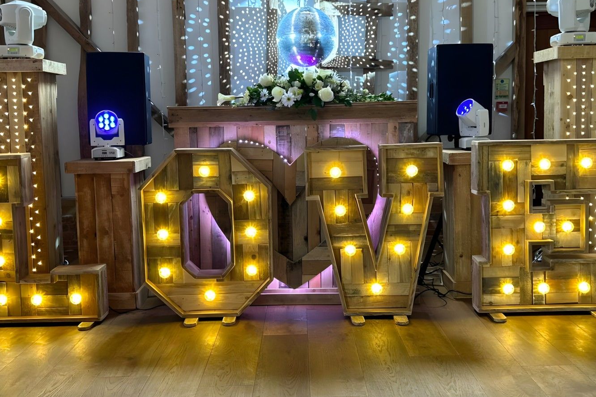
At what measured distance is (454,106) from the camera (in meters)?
3.42

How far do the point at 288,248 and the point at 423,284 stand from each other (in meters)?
0.93

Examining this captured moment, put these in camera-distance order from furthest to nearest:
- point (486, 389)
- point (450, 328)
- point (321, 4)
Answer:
point (321, 4) → point (450, 328) → point (486, 389)

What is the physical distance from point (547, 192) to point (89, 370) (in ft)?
7.70

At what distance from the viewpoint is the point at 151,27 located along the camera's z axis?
4682 mm

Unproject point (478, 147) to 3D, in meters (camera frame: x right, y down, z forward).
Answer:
(0.92, -0.26, 2.95)

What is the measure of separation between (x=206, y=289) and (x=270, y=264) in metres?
0.36

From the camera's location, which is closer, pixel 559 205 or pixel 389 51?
pixel 559 205

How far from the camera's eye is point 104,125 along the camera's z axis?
10.6 ft

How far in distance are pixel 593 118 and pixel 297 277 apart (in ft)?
6.14

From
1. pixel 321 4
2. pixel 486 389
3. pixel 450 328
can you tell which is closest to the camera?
pixel 486 389

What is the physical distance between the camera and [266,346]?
2.69 meters

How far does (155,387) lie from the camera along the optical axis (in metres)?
2.29

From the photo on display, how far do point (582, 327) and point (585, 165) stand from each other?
2.67ft

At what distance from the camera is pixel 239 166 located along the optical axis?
9.80 ft

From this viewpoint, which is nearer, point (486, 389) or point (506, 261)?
point (486, 389)

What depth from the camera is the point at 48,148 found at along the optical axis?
10.4 ft

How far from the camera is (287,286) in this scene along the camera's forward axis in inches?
131

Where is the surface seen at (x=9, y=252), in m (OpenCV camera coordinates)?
(-1.50, 0.28, 3.01)

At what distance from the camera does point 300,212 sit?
3.31 metres

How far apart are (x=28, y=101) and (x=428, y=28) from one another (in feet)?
10.4

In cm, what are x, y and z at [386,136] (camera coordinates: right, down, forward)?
(51, -36, 332)

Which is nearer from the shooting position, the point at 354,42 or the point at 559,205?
the point at 559,205
